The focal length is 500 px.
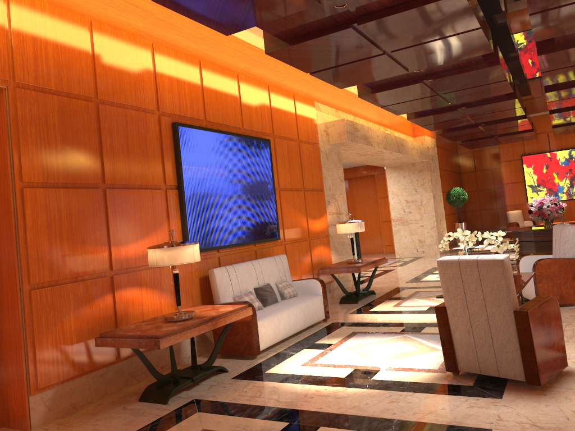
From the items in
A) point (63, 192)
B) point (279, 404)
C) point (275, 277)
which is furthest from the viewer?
point (275, 277)

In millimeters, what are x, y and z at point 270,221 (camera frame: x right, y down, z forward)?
(-238, 367, 6927)

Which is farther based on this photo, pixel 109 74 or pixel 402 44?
pixel 402 44

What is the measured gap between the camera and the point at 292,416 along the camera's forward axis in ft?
11.5

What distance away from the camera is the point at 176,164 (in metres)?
5.44

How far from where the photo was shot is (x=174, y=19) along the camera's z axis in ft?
18.9

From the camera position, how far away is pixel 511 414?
315cm

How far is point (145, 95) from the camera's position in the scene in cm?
517

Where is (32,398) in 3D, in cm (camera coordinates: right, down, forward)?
(-195, 155, 379)

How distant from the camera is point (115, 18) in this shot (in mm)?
4969

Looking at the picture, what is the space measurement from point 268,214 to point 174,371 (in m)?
3.09

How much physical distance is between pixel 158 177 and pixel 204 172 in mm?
710

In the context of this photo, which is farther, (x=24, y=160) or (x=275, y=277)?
(x=275, y=277)

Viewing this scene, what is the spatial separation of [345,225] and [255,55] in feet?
9.59

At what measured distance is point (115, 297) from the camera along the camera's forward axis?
453cm

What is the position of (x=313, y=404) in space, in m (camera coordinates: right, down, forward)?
(0.19, 1.54, 3.68)

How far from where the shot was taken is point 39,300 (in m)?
3.88

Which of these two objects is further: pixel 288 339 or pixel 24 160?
pixel 288 339

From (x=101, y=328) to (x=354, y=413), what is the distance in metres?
2.32

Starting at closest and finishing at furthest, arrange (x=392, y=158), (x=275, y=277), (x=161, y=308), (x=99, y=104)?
(x=99, y=104)
(x=161, y=308)
(x=275, y=277)
(x=392, y=158)

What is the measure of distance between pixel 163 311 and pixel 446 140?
52.8ft

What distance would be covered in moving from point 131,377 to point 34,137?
2327 millimetres

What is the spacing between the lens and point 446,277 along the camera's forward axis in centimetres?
385
